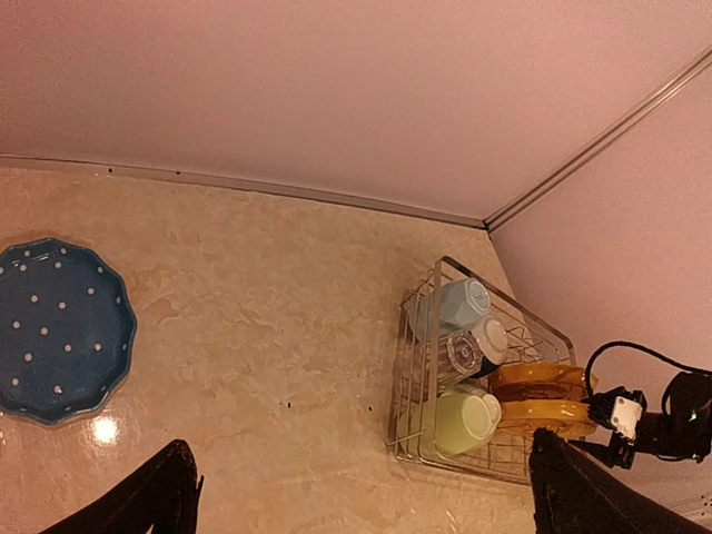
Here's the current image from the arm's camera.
Checking: how far is point (574, 53) from my camera right now?
1) 312 mm
2) 517 mm
Answer:
2
Give the 3D distance separating point (620, 245) and point (224, 130).
1) 1193 mm
2) 2460 mm
3) 831 mm
4) 1713 mm
Answer:
3
Could you estimate how far point (224, 130) is from the camera?
1) 501 mm
2) 709 mm
Answer:
1
Estimate the camera's range to point (620, 245).
1) 1375 mm
2) 4577 mm
3) 753 mm
4) 2508 mm
Answer:
3
Could you estimate how far point (239, 27) is from the camera?
1) 168 mm
2) 784 mm
3) 363 mm
Answer:
3
distance camera point (668, 324)
1) 1893 mm
2) 1110 mm
3) 3230 mm
4) 650 mm
Answer:
4
